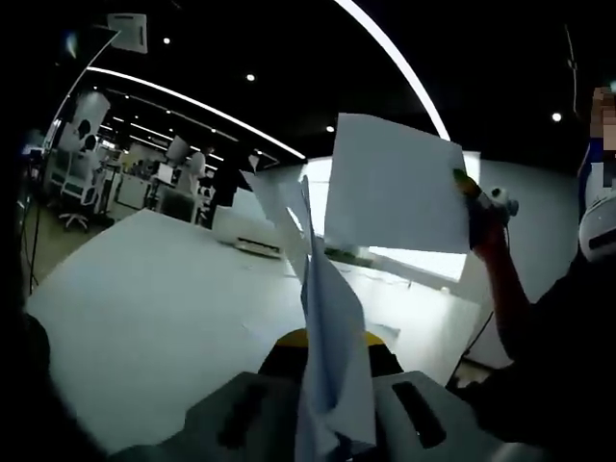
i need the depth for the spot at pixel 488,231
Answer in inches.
~12.5 inches.
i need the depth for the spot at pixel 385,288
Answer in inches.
~42.5 inches.
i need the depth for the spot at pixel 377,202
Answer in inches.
~12.4 inches.
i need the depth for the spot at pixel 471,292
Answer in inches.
~76.6 inches.
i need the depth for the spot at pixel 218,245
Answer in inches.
~29.3 inches.
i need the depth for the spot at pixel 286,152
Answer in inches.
~205.1 inches.
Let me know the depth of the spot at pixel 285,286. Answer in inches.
~21.9 inches.
